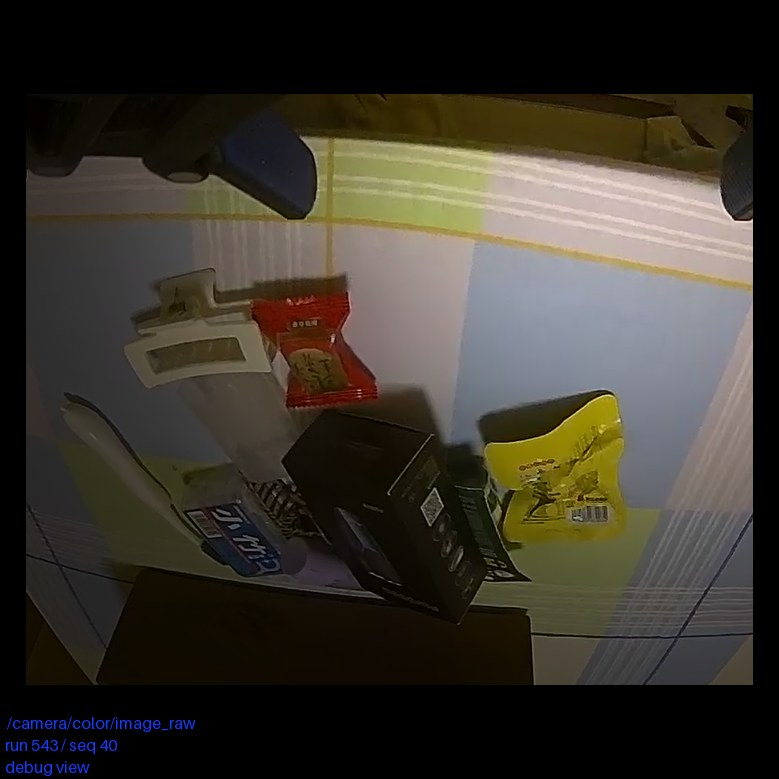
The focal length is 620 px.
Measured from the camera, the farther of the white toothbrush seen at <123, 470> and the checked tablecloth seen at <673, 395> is the white toothbrush.
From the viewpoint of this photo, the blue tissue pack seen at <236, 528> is 401 mm away.
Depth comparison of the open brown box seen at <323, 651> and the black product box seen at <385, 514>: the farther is the open brown box.
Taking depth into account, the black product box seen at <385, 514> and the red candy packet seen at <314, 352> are 88 mm apart.
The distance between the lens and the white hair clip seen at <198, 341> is 329 mm.
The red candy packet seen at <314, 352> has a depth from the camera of 304 mm.
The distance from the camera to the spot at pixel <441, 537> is 334 mm.
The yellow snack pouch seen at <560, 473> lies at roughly 342 mm from the camera.
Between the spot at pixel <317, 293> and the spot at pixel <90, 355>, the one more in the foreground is the spot at pixel <317, 293>.
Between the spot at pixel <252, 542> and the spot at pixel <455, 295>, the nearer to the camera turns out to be the spot at pixel <455, 295>.
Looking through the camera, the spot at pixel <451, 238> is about 286 mm away.
